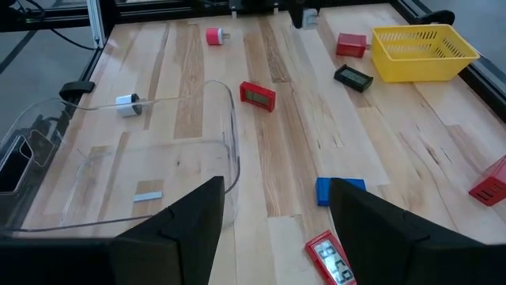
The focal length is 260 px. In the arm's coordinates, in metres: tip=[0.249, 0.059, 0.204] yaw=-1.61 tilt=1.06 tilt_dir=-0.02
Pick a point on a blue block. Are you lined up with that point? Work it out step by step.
Blue block: pixel (322, 181)
Going straight down, the gripper lands: below the picture
Gap right in the picture ≈ 0.074 m
Gap up in the picture ≈ 0.126 m
Picture right, in the arm's axes = (cos(yaw), sin(yaw)) = (cos(-1.61), sin(-1.61)) = (-0.039, -0.999)
Picture up, in the arm's axes = (-sin(yaw), cos(yaw)) = (0.999, -0.039)
Move = gap right × picture right + gap up × picture up = 0.074 × (-0.039, -0.999) + 0.126 × (0.999, -0.039) = (0.123, -0.079) m
Goal = tip + move = (0.249, 0.059) + (0.123, -0.079) = (0.372, -0.020) m
Distance to move = √(0.123² + (-0.079)²) = 0.146 m
Lined up (within 0.02 m)? 0.146 ≥ 0.02, so no
